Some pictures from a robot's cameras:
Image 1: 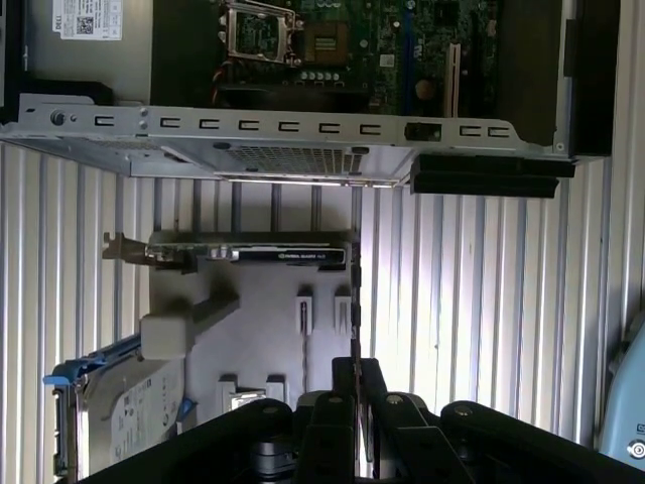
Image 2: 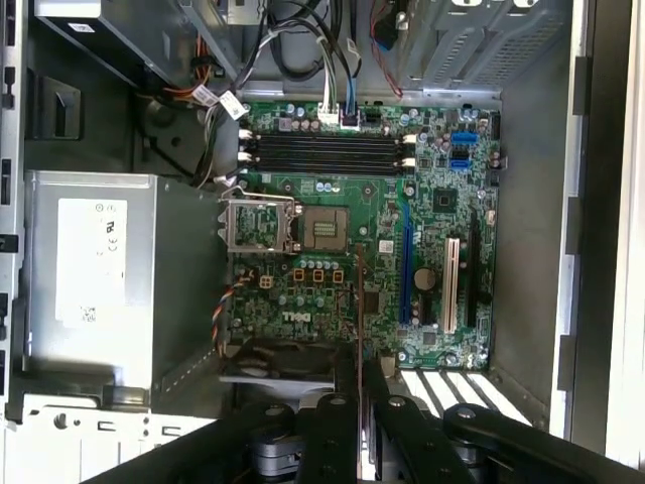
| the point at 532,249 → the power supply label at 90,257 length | 30.5 cm |
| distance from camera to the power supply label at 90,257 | 23.8 cm |
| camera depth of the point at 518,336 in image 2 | 31.8 cm |
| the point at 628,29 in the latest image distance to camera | 20.8 cm |
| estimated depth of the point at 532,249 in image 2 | 29.9 cm |
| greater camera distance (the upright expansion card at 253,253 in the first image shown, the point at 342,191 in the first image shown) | the point at 342,191 in the first image shown |
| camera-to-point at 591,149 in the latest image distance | 21.2 cm |
